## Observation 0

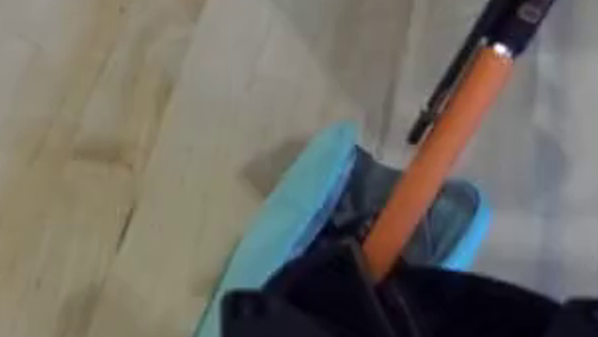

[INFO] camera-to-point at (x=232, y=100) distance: 18.0 in
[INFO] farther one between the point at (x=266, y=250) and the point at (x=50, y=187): the point at (x=50, y=187)
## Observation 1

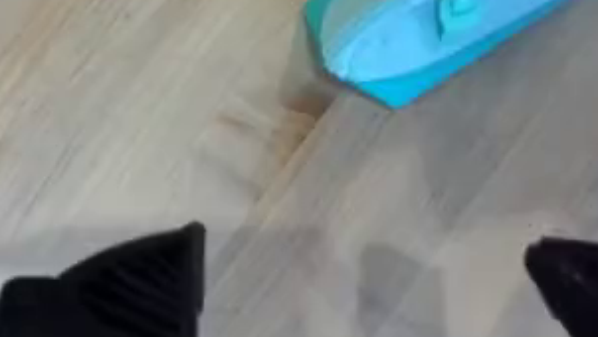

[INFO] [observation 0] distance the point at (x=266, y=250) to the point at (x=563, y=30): 12.5 in
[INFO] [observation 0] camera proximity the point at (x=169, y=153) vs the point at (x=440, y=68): the point at (x=169, y=153)
